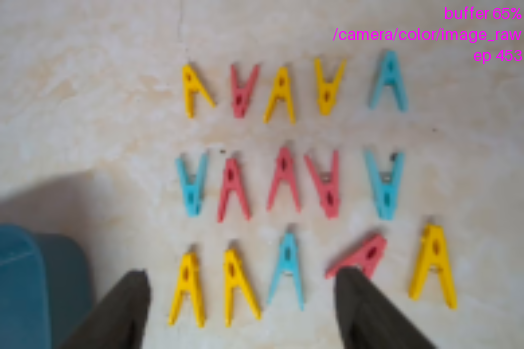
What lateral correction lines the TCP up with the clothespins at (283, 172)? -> From here, 4.1 centimetres to the right.
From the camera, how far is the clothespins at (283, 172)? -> Roughly 25.1 centimetres from the viewpoint.
